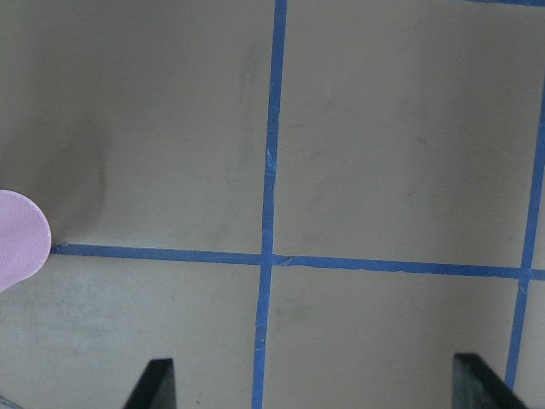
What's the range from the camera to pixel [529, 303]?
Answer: 42.4 cm
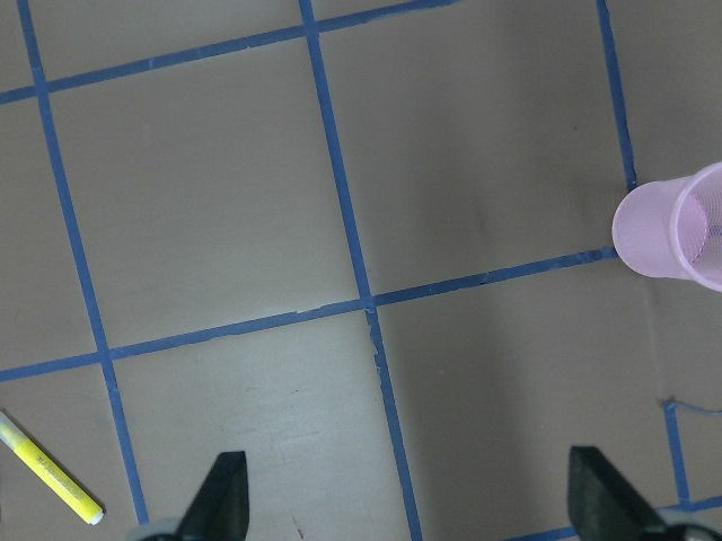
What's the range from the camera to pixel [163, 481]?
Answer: 47.6 cm
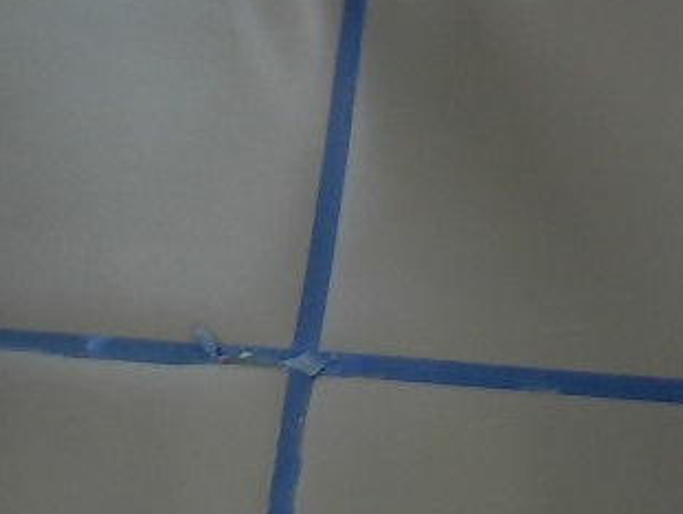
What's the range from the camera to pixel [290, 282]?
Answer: 39.6 cm
